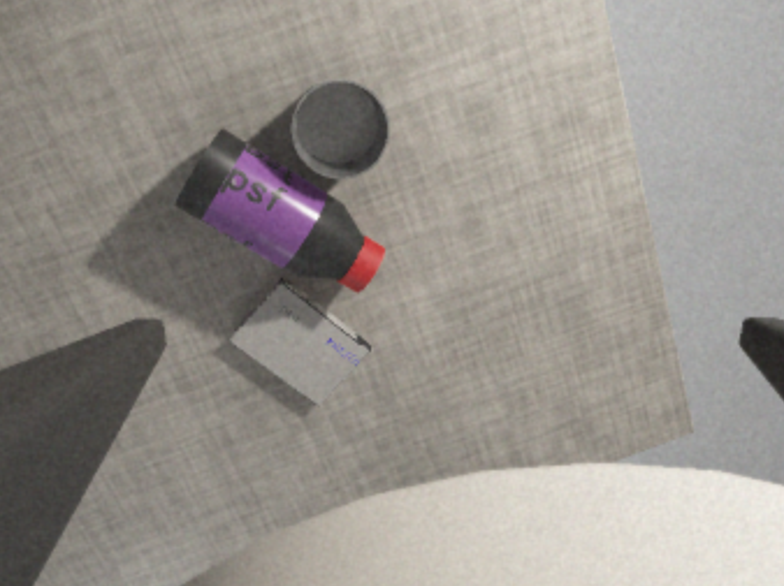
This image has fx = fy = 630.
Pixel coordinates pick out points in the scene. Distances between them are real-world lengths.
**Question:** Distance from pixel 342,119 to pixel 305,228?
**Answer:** 70 mm

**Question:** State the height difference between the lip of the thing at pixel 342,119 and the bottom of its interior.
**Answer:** 44 mm

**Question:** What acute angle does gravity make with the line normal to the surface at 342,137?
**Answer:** 0 degrees

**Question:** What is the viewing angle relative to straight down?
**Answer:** 21 degrees

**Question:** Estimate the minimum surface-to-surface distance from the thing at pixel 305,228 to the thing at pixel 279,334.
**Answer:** 14 mm

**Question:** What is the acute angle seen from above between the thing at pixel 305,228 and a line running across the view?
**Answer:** 34 degrees

